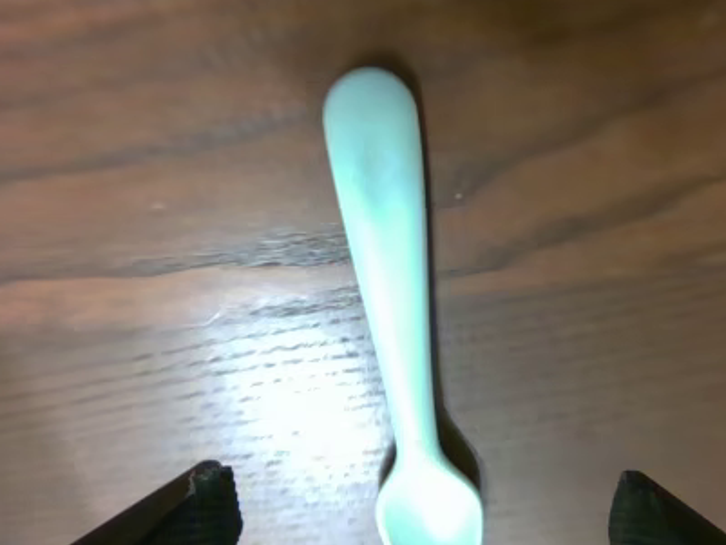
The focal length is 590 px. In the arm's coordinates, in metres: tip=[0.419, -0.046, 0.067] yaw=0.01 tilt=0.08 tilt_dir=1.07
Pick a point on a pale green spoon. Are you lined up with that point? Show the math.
Pale green spoon: at (428, 498)
Spot straight below the gripper: (407, 341)
Gap right in the picture ≈ 0.006 m
Gap up in the picture ≈ -0.053 m
Picture right, in the arm's axes = (cos(yaw), sin(yaw)) = (cos(0.01), sin(0.01)) = (1.000, 0.010)
Picture up, in the arm's axes = (-sin(yaw), cos(yaw)) = (-0.010, 1.000)
Move = gap right × picture right + gap up × picture up = 0.006 × (1.000, 0.010) + (-0.053) × (-0.010, 1.000) = (0.007, -0.053) m
New position = tip + move = (0.419, -0.046) + (0.007, -0.053) = (0.426, -0.099) m
Distance to move = √(0.007² + (-0.053)²) = 0.053 m
Lined up (within 0.02 m)? 0.053 ≥ 0.02, so no
